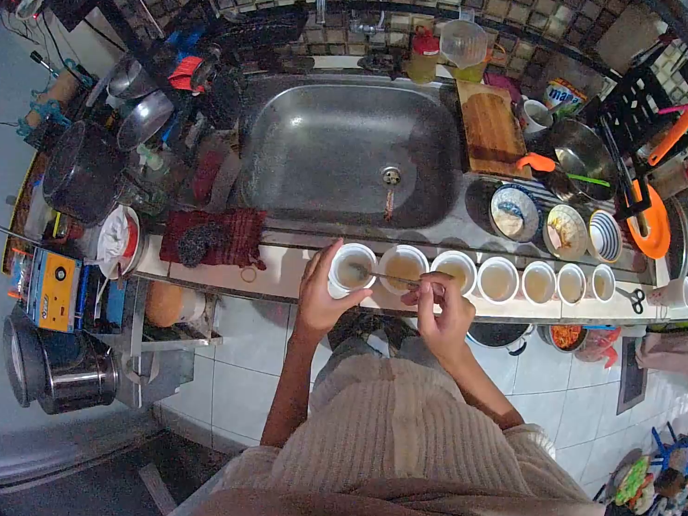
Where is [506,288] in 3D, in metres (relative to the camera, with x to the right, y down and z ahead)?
(0.250, 0.047, 0.389)

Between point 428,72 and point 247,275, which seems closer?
point 247,275

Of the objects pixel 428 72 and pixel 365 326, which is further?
pixel 365 326

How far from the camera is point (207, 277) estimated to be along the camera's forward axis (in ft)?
1.660

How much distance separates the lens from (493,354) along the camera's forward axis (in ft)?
3.936

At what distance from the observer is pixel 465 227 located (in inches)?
19.44

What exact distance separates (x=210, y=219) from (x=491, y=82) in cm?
72.4

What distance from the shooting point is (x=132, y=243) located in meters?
0.480

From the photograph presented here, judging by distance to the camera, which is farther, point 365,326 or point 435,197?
point 365,326

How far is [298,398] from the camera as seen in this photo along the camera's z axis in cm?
36.7

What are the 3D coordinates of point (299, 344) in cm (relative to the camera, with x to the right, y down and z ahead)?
(-6.1, 11.6, 36.8)

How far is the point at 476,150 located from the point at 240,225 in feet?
1.533

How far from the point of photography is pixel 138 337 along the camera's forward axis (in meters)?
0.747

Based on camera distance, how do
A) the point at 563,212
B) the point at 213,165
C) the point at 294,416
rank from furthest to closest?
1. the point at 213,165
2. the point at 563,212
3. the point at 294,416

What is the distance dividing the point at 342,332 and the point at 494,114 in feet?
3.446

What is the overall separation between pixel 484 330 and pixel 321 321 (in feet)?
3.189

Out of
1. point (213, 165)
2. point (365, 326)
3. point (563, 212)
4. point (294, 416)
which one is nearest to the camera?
point (294, 416)

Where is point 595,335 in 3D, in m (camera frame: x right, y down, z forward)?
(1.383, 0.432, 1.075)

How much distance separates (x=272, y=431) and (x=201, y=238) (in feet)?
1.224

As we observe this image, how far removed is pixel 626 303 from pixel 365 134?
0.792 meters

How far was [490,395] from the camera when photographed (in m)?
0.322

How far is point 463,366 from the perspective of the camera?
0.317 m

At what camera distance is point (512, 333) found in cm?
107.8
